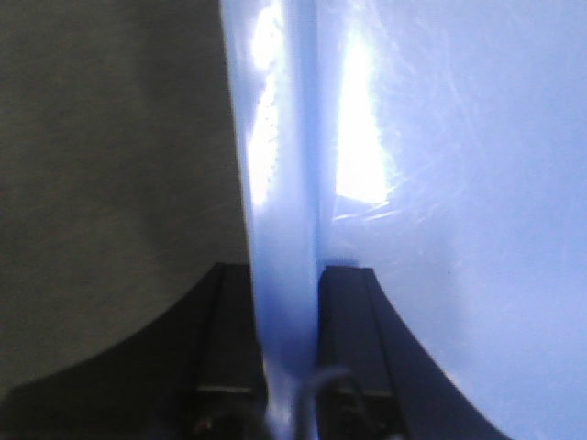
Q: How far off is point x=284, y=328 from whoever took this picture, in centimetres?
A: Close to 9.4 cm.
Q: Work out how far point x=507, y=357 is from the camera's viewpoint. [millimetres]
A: Roughly 154 mm.
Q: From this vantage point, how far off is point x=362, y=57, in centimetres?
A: Close to 12.8 cm.
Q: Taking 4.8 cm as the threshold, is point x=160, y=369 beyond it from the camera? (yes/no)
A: Yes
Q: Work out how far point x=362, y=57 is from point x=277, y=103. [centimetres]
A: My estimate is 4.9 cm.
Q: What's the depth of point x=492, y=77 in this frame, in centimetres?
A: Roughly 13.0 cm.
